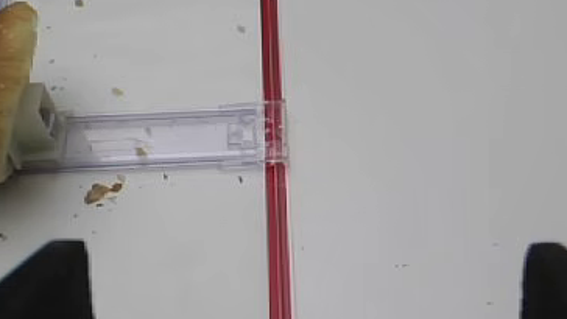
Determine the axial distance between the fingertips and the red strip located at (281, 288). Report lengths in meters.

0.196 m.

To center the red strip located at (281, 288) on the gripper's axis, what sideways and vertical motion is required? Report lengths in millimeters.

Left 11 mm / down 142 mm.

